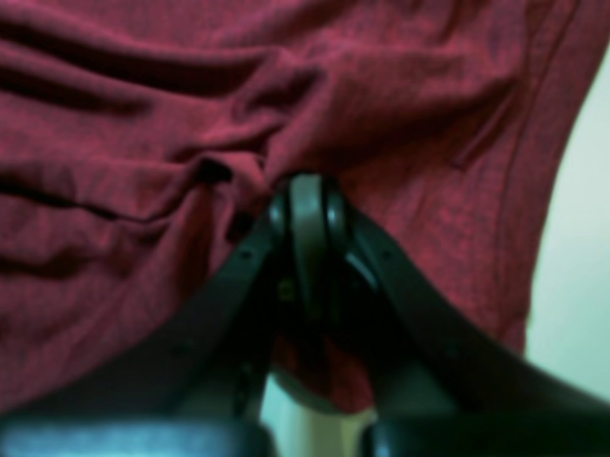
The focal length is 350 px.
Which is closer to where the photo was taken from, the spot at <405, 329> or the spot at <128, 213>?
The spot at <405, 329>
How far away does the spot at <209, 132> sit from the point where this was shot, in cm?
12.7 cm
What's the distance to the spot at <120, 89> from the camera position, in cm?
12.8 cm
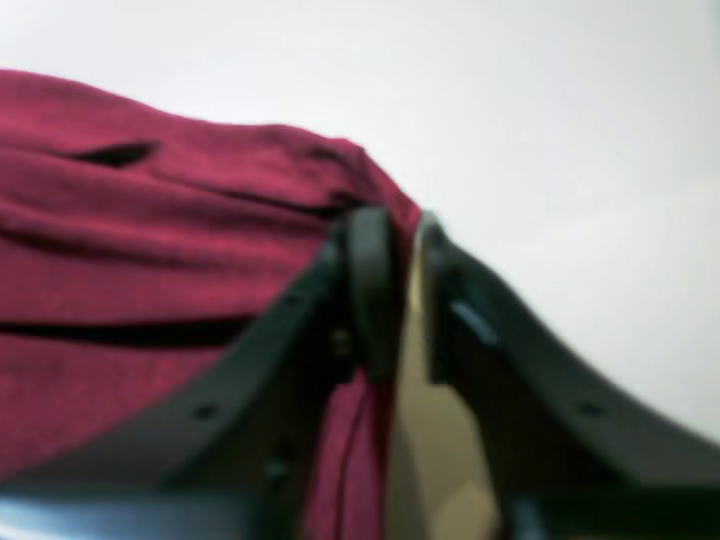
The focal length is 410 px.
Which is closer to where the photo was taken from, the spot at <676, 391> or the spot at <222, 146>?
The spot at <676, 391>
How far away does the spot at <202, 172> sit from the point where this was shot, in cm?
17.6 cm
What's the distance to the spot at <193, 176> from the camera position, in cm?
17.6 cm
